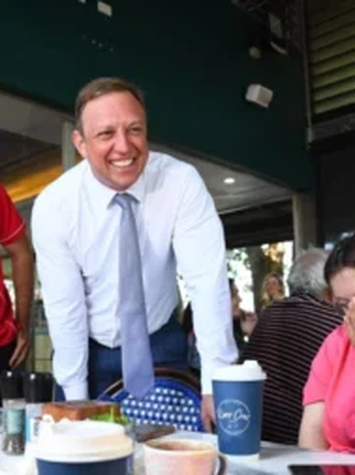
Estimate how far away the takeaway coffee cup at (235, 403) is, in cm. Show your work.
Opposite edges: (244, 360), (244, 457)
Real span ≈ 15.8 cm
Span in pixels = 457 - 360 = 97 px
Focal length ≈ 660 px
Distance from the camera = focal length × real span / span in pixels = 660 × 15.8 / 97 = 107.5 cm
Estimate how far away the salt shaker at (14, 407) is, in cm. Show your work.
Opposite edges: (12, 370), (14, 455)
Real span ≈ 15.1 cm
Span in pixels = √((14 - 12)² + (455 - 370)²) = 85 px
Distance from the camera = focal length × real span / span in pixels = 660 × 15.1 / 85 = 117.2 cm
